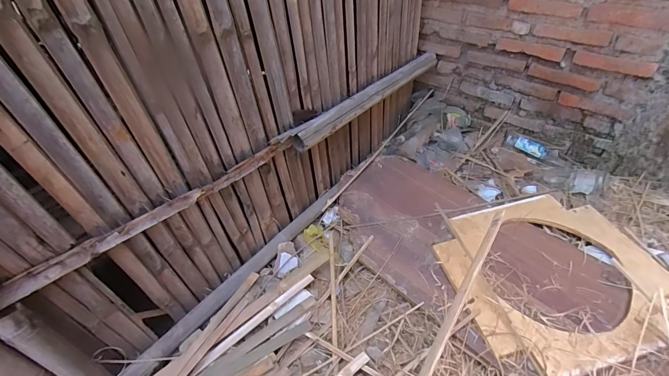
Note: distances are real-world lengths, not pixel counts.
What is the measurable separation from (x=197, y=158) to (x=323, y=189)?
48.5 cm

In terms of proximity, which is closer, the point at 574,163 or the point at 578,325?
the point at 578,325

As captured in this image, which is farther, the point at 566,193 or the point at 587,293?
the point at 566,193

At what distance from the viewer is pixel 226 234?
86.5 cm

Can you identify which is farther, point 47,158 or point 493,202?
point 493,202

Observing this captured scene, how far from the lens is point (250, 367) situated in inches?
29.23

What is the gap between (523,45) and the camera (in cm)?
111.1

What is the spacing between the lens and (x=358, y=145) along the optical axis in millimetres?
1222

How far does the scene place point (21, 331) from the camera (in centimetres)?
54.1

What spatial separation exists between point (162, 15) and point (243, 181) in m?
0.387

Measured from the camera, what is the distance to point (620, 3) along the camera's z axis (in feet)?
2.963

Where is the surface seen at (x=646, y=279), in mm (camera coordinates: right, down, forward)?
(725, 214, 789)

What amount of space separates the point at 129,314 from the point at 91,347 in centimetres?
8.6

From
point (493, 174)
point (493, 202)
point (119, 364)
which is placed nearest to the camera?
point (119, 364)

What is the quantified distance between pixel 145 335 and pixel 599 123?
1405 mm

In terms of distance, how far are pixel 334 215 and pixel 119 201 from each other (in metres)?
0.618

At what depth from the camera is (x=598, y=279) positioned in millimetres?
826

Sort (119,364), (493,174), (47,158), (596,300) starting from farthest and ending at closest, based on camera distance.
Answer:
(493,174) → (596,300) → (119,364) → (47,158)

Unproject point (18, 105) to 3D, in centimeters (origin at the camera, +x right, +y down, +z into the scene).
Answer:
(-45.3, -11.9, 48.5)

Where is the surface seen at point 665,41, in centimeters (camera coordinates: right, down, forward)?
(86.3, -38.1, 88.4)

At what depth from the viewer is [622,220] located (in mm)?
967

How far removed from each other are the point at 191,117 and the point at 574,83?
3.717ft

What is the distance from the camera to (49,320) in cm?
60.0
